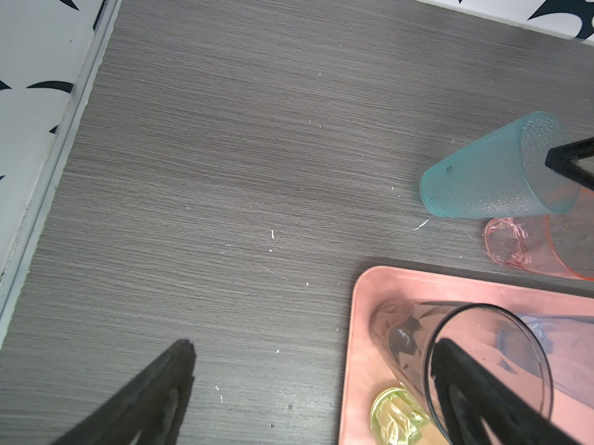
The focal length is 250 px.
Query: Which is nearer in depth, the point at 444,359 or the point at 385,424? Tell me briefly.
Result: Pretty sure it's the point at 444,359.
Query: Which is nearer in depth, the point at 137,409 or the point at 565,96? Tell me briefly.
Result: Pretty sure it's the point at 137,409.
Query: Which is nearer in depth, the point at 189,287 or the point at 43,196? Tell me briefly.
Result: Pretty sure it's the point at 189,287.
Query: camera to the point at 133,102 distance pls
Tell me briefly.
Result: The point at 133,102 sits about 315 millimeters away.
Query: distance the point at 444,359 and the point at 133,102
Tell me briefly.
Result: I get 387 millimeters.
